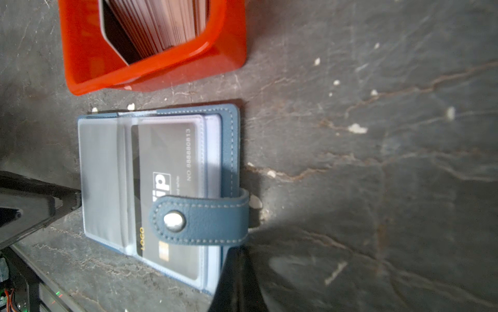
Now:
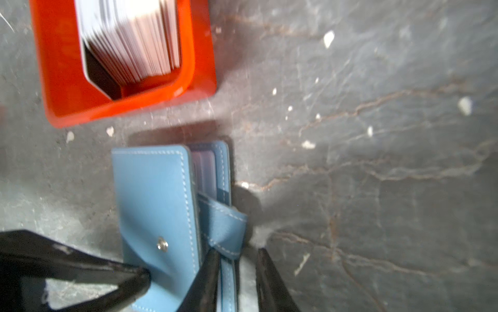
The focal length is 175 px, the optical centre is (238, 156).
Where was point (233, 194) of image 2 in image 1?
[257, 183]
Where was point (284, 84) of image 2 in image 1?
[331, 51]
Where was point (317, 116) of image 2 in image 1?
[373, 92]
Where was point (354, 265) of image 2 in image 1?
[408, 284]
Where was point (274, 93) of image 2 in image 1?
[316, 64]
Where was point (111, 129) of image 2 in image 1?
[132, 105]
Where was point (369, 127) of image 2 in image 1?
[451, 108]
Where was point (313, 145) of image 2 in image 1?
[363, 129]
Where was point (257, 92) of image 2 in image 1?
[295, 63]
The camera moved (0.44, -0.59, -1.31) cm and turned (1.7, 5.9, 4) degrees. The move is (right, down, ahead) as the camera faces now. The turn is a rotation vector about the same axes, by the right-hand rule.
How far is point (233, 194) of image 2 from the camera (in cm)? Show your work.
Match in image 1: (257, 183)
Lens distortion: small
Without the rotation = (257, 183) rotated by (-1.7, -5.9, -4) degrees = (241, 187)
Shift in x = 241 - 233 = 8 px, too small to triangulate
Depth: about 10.5 cm
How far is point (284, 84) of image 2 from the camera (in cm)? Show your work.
Match in image 1: (331, 51)
Lens distortion: small, but non-square pixels can throw off triangulation
Depth: about 9.1 cm
